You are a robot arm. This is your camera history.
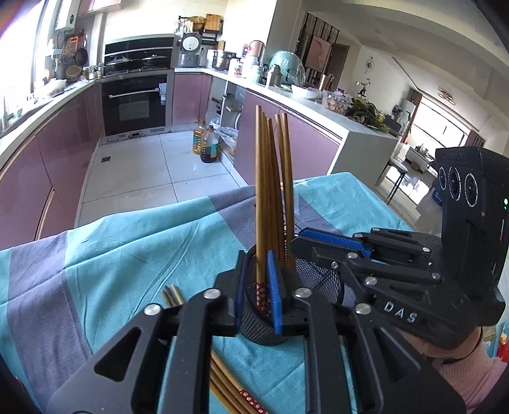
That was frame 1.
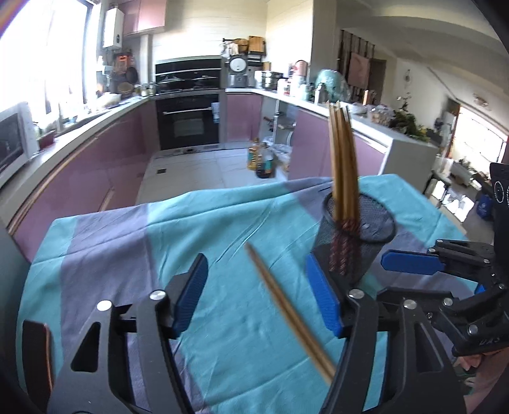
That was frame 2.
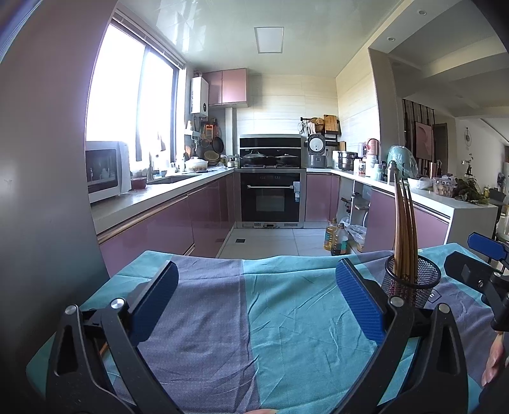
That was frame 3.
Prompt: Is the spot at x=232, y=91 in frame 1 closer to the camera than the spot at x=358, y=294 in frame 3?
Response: No

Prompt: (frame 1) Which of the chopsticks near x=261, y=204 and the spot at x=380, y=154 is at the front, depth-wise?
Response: The chopsticks near x=261, y=204

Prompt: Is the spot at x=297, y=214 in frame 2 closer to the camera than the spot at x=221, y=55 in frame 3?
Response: Yes

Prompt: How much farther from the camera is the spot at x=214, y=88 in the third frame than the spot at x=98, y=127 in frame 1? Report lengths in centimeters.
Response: 93.7 centimeters

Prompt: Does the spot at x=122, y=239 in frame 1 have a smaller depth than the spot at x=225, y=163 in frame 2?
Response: Yes

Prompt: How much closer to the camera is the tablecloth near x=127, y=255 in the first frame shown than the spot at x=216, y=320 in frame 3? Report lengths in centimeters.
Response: 4.1 centimeters

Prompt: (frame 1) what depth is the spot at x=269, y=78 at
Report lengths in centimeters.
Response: 112.9 centimeters

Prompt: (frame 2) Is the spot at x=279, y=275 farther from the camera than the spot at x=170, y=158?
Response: No

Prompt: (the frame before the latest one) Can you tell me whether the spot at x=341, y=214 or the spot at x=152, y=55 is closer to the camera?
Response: The spot at x=341, y=214

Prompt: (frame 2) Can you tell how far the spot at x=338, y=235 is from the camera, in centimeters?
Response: 17.7 centimeters

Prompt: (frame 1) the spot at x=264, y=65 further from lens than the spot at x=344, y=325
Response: Yes

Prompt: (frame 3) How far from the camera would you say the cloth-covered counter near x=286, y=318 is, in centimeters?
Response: 25.5 centimeters

